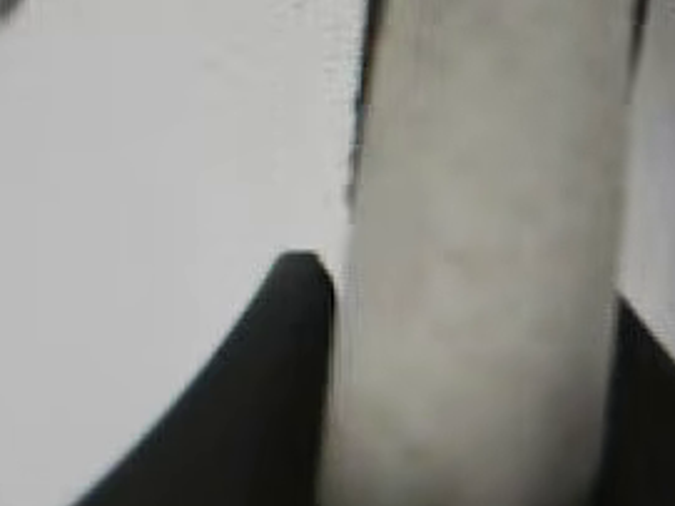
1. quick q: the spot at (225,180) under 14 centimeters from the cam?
no
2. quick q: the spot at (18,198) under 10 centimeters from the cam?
no
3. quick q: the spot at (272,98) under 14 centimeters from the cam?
no
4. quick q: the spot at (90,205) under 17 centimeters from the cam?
no
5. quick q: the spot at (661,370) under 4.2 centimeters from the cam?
no
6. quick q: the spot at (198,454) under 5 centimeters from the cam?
no
